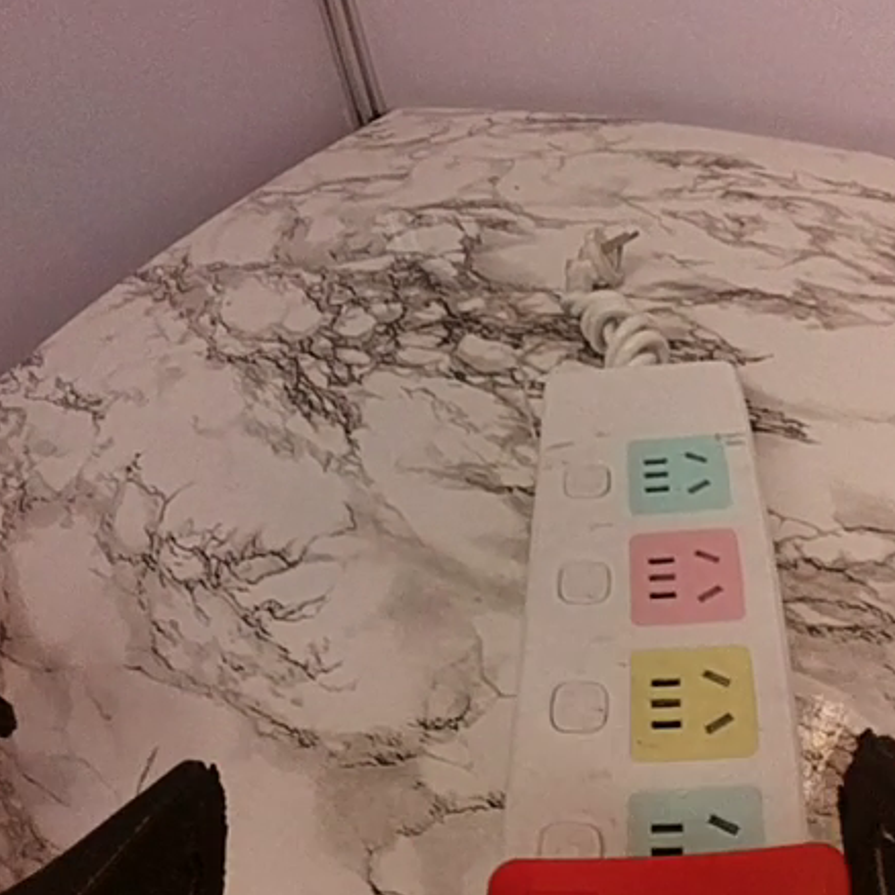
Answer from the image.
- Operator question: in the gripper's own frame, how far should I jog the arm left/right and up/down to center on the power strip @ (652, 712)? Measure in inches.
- right: 1.4 inches, then down: 2.1 inches
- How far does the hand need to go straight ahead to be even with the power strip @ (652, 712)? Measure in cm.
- 6.8 centimeters
